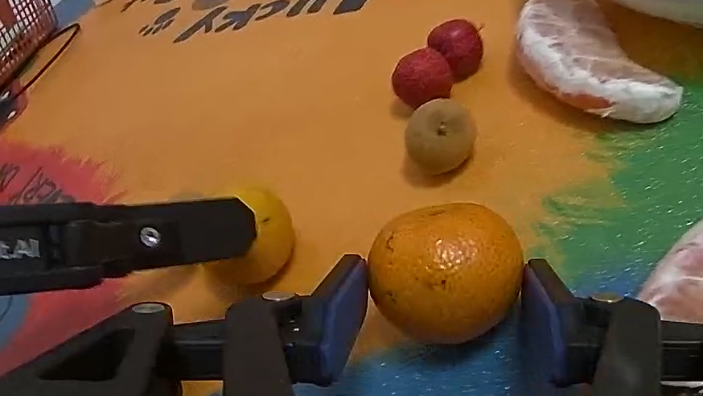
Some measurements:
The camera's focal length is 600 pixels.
1. If the photo is cropped starting at the upper edge, would the brown longan be removed before the round orange mandarin at (446,271)?
a. yes b. no
a
2. If you set aside whichever of the brown longan and the round orange mandarin at (446,271) is farther from the camera, is the round orange mandarin at (446,271) what remains?
a. yes b. no
a
3. Tearing strips off a print of this image starting at its top, which of the brown longan or the round orange mandarin at (446,271) is torn away first?
a. the round orange mandarin b. the brown longan
b
